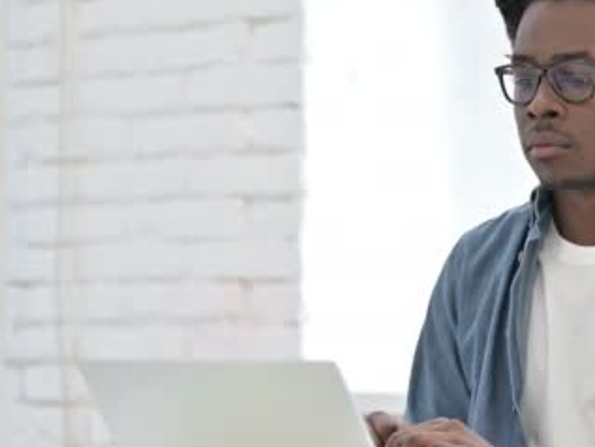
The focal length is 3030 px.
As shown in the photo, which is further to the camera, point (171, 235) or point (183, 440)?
point (171, 235)

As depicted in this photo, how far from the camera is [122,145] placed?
558cm

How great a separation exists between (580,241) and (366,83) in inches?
69.9

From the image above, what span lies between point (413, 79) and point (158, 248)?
557mm

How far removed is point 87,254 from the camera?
5.65 metres

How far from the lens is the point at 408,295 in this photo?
554 cm

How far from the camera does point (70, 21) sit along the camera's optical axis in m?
5.66

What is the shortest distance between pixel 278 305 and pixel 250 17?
508 mm

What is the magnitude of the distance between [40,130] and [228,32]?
516 millimetres

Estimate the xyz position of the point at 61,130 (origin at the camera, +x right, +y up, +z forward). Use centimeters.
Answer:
(-44, 17, 568)

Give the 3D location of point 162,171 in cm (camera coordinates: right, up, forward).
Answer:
(-24, 9, 550)

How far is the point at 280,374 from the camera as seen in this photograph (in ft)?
8.84

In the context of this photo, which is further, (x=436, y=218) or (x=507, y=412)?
(x=436, y=218)

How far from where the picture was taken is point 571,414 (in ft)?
11.8

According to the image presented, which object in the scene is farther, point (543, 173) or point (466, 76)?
point (466, 76)

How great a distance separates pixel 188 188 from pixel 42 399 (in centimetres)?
56

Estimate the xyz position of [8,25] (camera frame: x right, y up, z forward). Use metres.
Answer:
(-0.55, 0.38, 5.77)

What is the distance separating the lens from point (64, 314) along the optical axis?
18.6 feet

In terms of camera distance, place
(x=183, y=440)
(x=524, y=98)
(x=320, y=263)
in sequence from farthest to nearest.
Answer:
1. (x=320, y=263)
2. (x=524, y=98)
3. (x=183, y=440)

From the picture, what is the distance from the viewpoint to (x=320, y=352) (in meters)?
5.36

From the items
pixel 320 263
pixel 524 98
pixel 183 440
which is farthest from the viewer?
pixel 320 263

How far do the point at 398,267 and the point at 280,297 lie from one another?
31 cm

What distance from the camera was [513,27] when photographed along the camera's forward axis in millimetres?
3853
